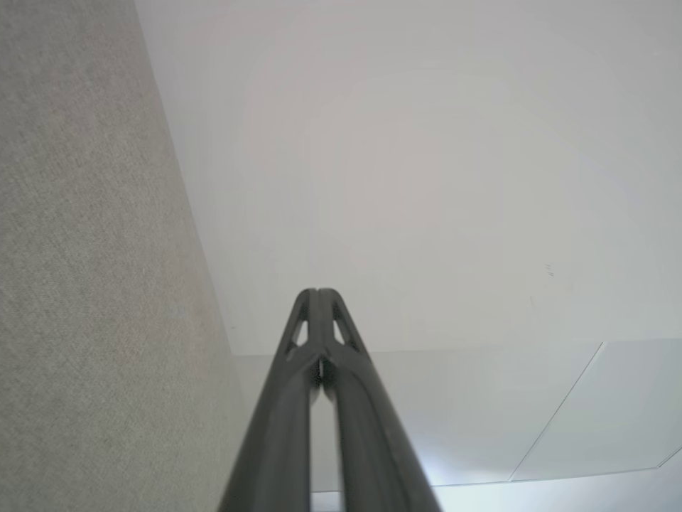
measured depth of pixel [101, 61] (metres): 0.235
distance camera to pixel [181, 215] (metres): 0.379
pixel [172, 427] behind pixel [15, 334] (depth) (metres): 0.174
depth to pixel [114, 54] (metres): 0.252
